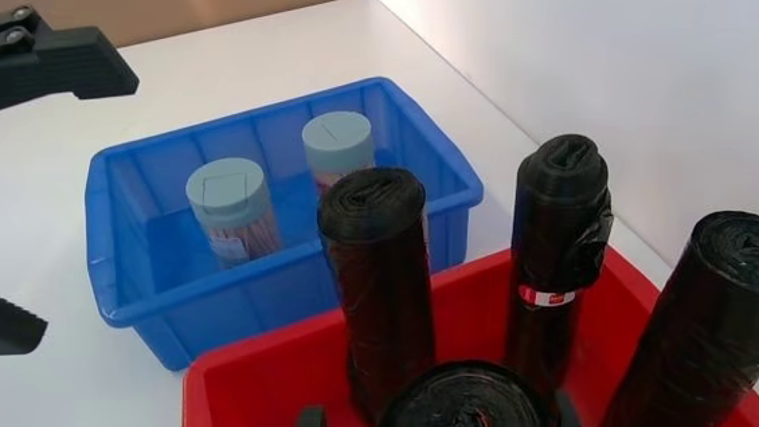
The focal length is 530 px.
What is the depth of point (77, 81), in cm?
14.8
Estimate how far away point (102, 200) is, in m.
0.355
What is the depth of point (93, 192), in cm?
36.0
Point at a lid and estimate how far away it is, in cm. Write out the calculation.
Location: (339, 143)
Endpoints: (304, 142), (372, 142)
Size in the image = 372 - 304 = 68 px
Physical size ≈ 4.7 cm
Depth = focal length · physical size / size in the image = 530 · 4.7 / 68 = 36.6 cm
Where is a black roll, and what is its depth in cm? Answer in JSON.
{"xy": [368, 219], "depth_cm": 19.6}
